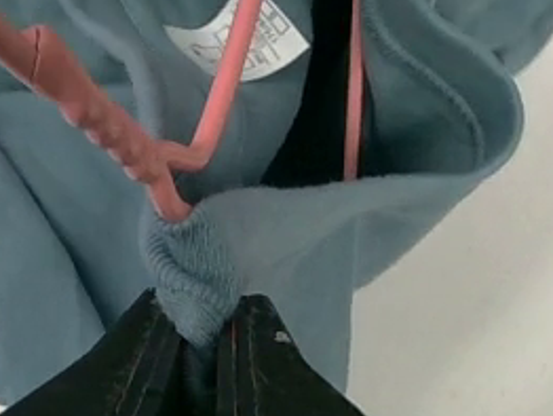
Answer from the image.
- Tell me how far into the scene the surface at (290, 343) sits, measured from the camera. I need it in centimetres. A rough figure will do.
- 11 cm
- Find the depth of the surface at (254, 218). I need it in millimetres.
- 139 mm
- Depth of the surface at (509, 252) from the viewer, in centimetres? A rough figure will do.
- 43 cm
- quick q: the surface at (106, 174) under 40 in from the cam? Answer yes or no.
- yes
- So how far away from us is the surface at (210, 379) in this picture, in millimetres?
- 120 mm
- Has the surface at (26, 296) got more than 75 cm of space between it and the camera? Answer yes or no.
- no
